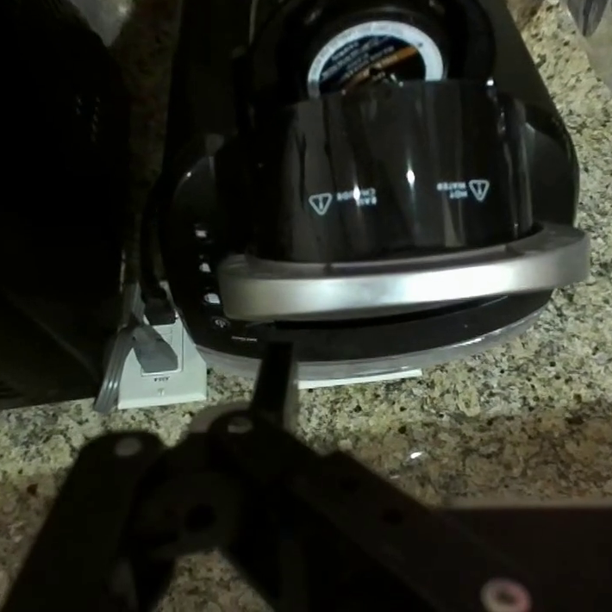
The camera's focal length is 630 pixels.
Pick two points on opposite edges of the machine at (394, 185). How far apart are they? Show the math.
True size: about 19.1 cm
Edge pixels: (157, 185), (577, 185)
Apparent size = 577 - 157 = 420 px
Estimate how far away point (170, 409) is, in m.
0.491
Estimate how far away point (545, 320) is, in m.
0.547
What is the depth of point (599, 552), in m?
0.087
